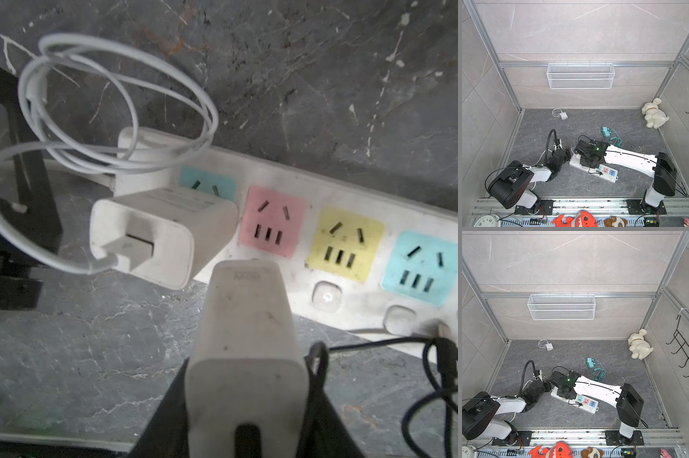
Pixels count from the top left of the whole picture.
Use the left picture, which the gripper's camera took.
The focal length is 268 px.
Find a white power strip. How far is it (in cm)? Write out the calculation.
Pixel: (342, 195)
Endpoints: (395, 337), (435, 207)
Apparent size = √((435 − 395)² + (337 − 207)²) = 136 px
Real size ≈ 7.2 cm
Distance = focal length × real size / apparent size = 268 × 7.2 / 136 = 14.2 cm
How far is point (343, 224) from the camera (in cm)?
14.6
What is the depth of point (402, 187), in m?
0.163
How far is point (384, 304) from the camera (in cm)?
15.2
